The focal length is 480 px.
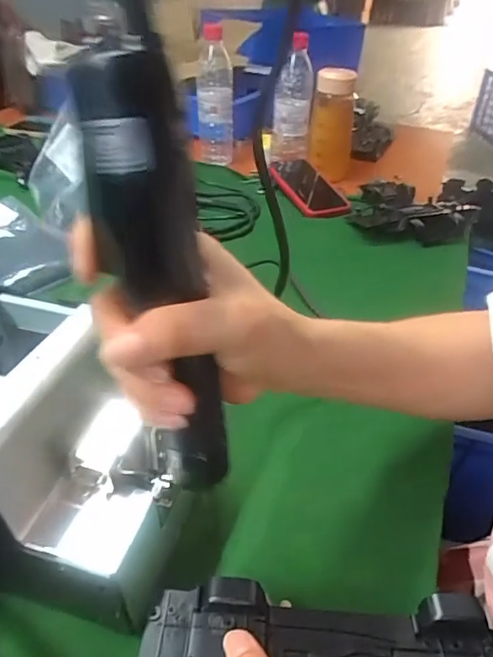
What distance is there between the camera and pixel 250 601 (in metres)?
0.254

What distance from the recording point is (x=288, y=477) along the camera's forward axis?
350mm

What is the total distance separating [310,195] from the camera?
92.7 cm

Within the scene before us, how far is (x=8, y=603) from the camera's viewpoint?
0.958 feet

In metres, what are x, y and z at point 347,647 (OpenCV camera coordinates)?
(0.055, 0.174, 0.250)

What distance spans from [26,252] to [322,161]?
1.737ft

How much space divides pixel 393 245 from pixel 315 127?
12.09 inches

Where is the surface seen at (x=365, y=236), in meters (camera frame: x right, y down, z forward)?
(0.169, -0.129, 0.675)

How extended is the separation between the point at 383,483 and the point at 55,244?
511 millimetres

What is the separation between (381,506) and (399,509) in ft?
0.048

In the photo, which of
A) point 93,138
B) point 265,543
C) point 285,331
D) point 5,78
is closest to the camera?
point 93,138

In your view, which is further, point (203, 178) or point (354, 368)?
point (203, 178)

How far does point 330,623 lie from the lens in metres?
0.259

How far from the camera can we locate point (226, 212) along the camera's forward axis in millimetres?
746

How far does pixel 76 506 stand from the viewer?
26.1cm

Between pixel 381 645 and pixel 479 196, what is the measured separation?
75.39 inches

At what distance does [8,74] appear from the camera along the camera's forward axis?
114.0cm

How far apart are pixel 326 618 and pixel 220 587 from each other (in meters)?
0.064

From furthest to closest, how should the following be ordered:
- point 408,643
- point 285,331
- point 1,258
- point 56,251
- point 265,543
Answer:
1. point 56,251
2. point 1,258
3. point 265,543
4. point 408,643
5. point 285,331

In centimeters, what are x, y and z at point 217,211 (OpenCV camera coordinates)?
(-4.4, -17.7, 74.4)

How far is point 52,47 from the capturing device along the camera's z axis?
1120 mm

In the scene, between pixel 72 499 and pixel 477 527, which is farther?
pixel 477 527

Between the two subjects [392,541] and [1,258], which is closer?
[392,541]
